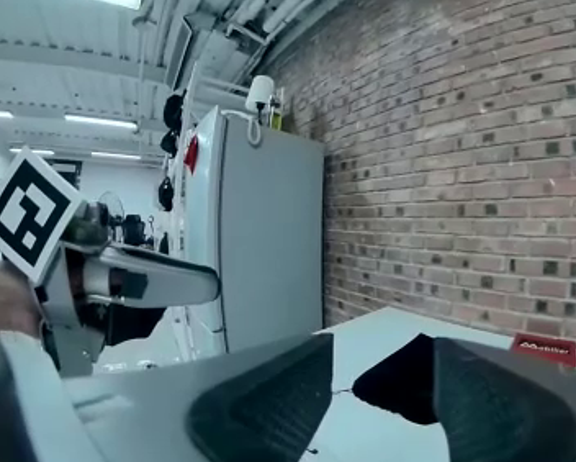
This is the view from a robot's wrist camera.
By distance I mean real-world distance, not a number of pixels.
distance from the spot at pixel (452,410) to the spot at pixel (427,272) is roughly 32.6 inches
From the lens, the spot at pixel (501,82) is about 19.4 inches away.
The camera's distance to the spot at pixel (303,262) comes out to 46.1 inches.
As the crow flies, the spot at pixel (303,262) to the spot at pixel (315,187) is 14.2 inches.
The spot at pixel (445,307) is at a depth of 28.0 inches.
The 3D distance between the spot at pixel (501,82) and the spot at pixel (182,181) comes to 59.3 inches.
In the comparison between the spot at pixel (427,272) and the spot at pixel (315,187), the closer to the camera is the spot at pixel (427,272).
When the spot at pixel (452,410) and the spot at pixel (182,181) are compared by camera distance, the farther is the spot at pixel (182,181).
